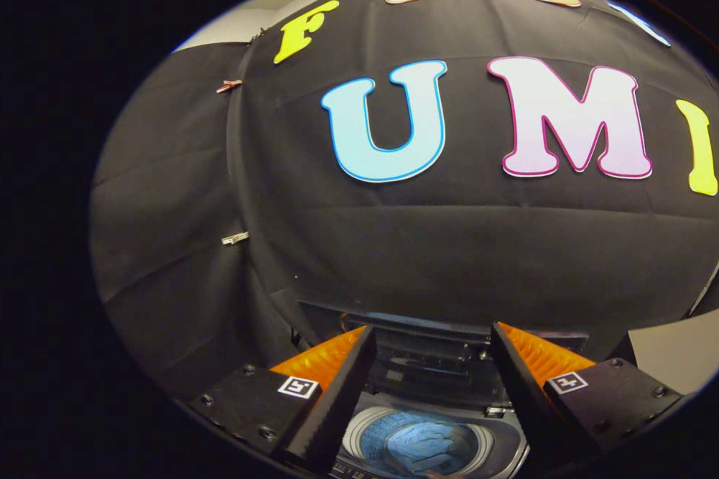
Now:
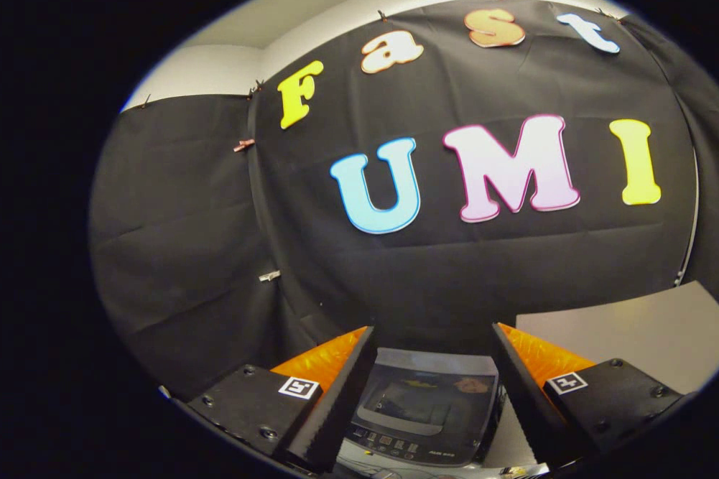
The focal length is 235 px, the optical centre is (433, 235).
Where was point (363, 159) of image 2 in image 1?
[368, 83]
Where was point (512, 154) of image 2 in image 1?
[580, 99]
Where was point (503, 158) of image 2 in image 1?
[568, 100]
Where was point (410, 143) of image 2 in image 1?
[439, 66]
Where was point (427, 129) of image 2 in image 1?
[464, 55]
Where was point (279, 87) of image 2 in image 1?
[283, 27]
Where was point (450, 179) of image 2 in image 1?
[493, 114]
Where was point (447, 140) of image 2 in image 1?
[494, 67]
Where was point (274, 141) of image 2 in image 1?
[263, 78]
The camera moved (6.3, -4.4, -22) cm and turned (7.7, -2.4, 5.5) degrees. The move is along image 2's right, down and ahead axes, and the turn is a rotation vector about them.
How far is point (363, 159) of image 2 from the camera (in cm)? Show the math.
In image 1: (368, 83)
Lens distortion: too large to triangulate
Estimated depth ≈ 69.5 cm
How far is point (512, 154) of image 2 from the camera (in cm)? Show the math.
In image 1: (580, 99)
Lens distortion: too large to triangulate
Estimated depth ≈ 57.1 cm
